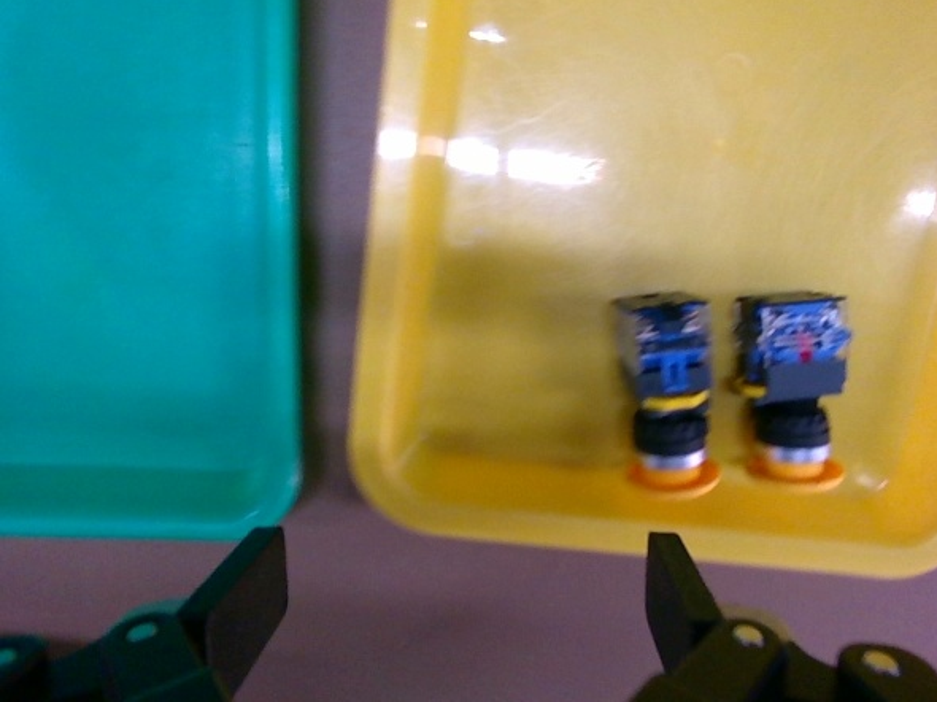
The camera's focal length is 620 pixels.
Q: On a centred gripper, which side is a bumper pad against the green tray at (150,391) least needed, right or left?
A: right
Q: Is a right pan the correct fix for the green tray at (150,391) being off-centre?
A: no
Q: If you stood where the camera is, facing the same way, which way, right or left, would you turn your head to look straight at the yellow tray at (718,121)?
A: right
